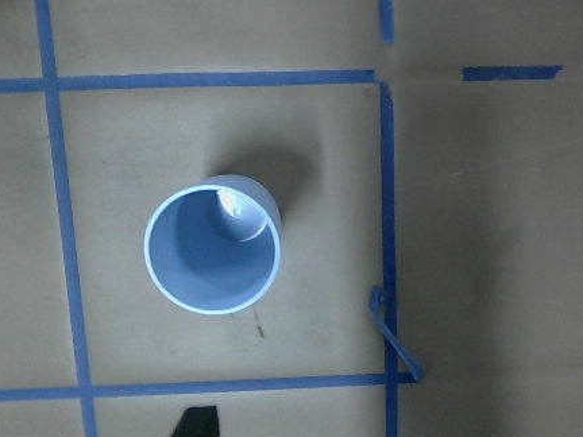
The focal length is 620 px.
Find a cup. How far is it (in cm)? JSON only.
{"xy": [213, 238], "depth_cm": 46.3}
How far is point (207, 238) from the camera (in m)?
0.454
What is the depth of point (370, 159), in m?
0.466
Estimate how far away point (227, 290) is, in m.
0.402
